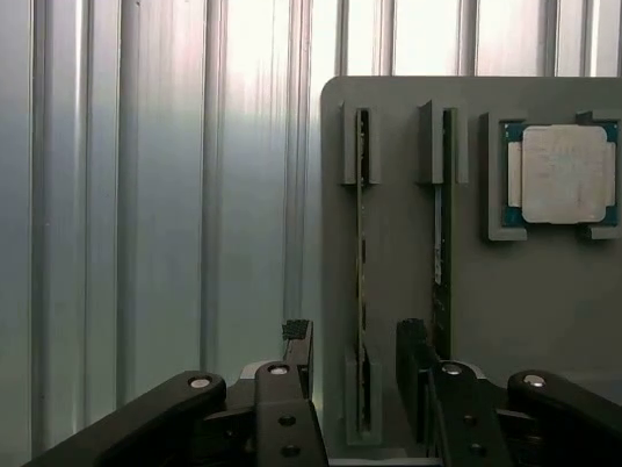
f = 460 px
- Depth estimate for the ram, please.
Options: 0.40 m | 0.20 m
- 0.20 m
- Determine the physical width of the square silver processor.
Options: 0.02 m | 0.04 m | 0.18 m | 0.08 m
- 0.04 m
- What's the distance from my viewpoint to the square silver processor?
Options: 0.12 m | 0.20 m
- 0.20 m
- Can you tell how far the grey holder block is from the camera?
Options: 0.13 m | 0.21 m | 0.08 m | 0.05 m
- 0.21 m
